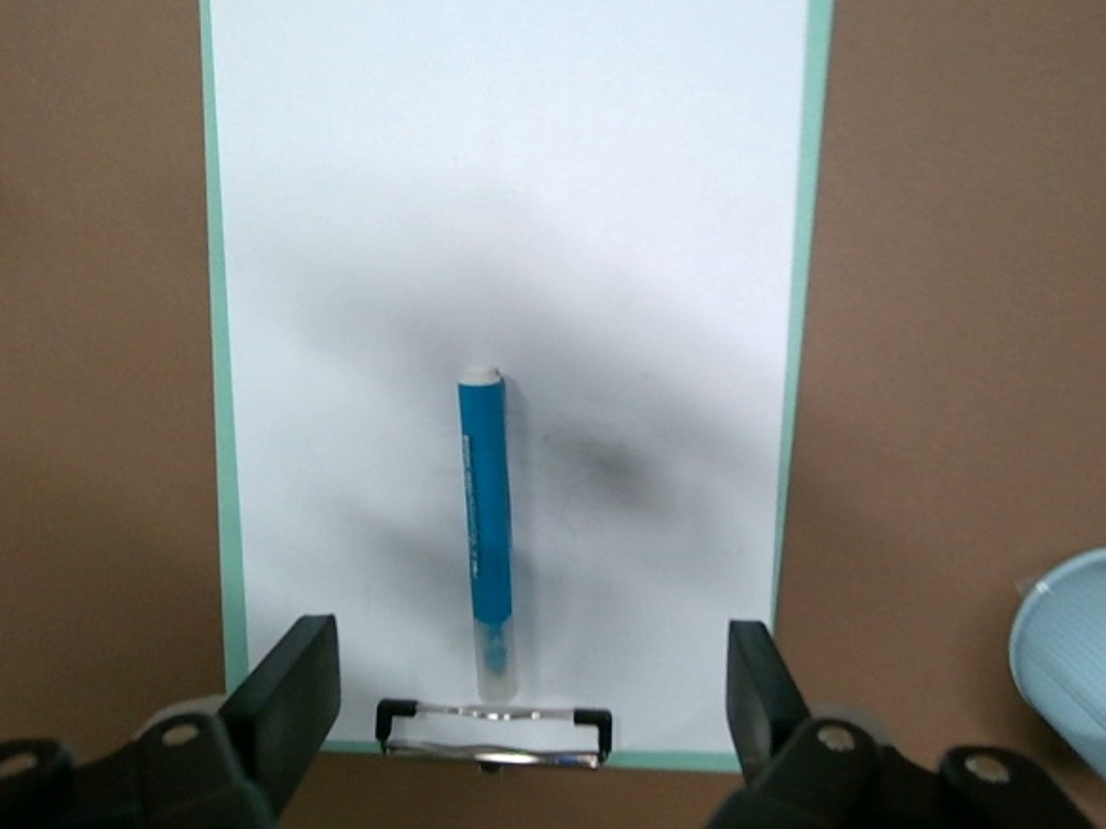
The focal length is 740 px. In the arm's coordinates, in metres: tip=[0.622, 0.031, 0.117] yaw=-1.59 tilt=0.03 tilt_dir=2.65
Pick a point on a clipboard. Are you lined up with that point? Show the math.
Clipboard: at (535, 167)
Where the gripper would land: (561, 488)
Error right in the image ≈ -0.007 m
Error up in the image ≈ 0.120 m
Image right, in the arm's axes = (cos(yaw), sin(yaw)) = (cos(-1.59), sin(-1.59)) = (-0.019, -1.000)
Image up, in the arm's axes = (-sin(yaw), cos(yaw)) = (1.000, -0.019)
Move = error right × image right + error up × image up = -0.007 × (-0.019, -1.000) + 0.120 × (1.000, -0.019) = (0.120, 0.005) m
Target = tip + move = (0.622, 0.031) + (0.120, 0.005) = (0.742, 0.036) m
Length of the move = √(0.120² + 0.005²) = 0.120 m
Lined up (within 0.02 m)? 0.120 ≥ 0.02, so no
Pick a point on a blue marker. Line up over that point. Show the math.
Blue marker: at (480, 388)
Where the gripper would land: (561, 488)
Error right in the image ≈ -0.028 m
Error up in the image ≈ 0.041 m
Image right, in the arm's axes = (cos(yaw), sin(yaw)) = (cos(-1.59), sin(-1.59)) = (-0.019, -1.000)
Image up, in the arm's axes = (-sin(yaw), cos(yaw)) = (1.000, -0.019)
Move = error right × image right + error up × image up = -0.028 × (-0.019, -1.000) + 0.041 × (1.000, -0.019) = (0.042, 0.027) m
Target = tip + move = (0.622, 0.031) + (0.042, 0.027) = (0.664, 0.058) m
Length of the move = √(0.042² + 0.027²) = 0.050 m
Lined up already (within 0.02 m)? 0.050 ≥ 0.02, so no
